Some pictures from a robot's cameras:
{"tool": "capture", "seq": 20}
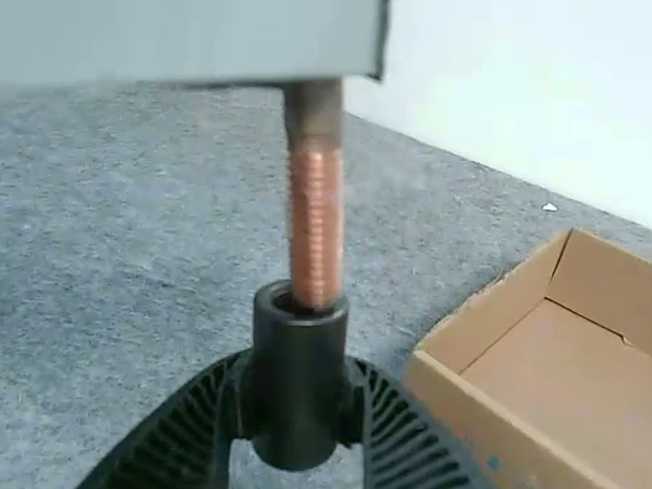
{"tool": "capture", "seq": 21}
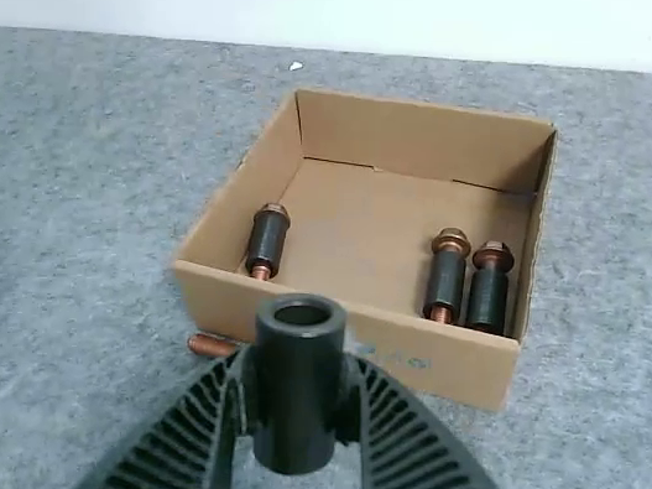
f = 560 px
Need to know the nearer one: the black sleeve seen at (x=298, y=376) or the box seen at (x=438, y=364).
The black sleeve

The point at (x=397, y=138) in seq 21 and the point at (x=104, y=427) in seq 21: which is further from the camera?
The point at (x=397, y=138) in seq 21

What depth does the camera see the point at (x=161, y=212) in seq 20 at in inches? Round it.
16 inches

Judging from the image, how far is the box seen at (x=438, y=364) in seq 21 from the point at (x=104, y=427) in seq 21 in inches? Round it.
6 inches

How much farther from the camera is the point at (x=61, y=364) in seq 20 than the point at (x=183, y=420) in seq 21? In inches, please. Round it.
7 inches

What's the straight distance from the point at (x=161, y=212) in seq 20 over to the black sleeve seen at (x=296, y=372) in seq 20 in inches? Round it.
13 inches

